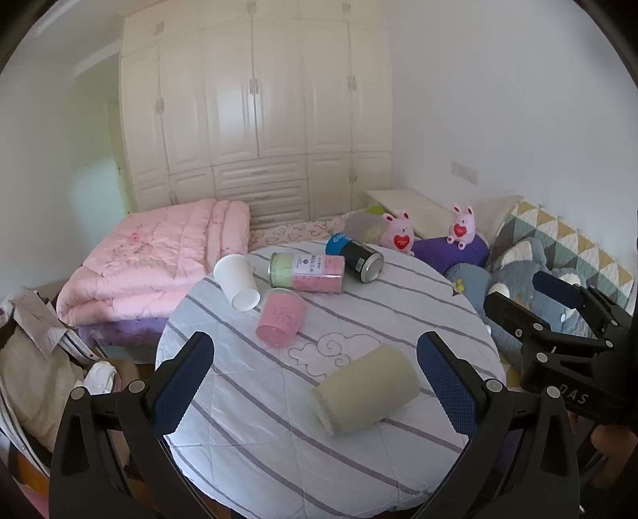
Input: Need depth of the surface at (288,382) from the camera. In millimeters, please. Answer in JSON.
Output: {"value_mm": 288}
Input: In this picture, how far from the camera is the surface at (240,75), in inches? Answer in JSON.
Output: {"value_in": 56.3}
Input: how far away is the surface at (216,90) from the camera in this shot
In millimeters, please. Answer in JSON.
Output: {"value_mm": 1455}
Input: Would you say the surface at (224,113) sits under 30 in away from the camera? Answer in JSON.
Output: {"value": false}
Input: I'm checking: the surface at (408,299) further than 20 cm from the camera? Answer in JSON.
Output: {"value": true}
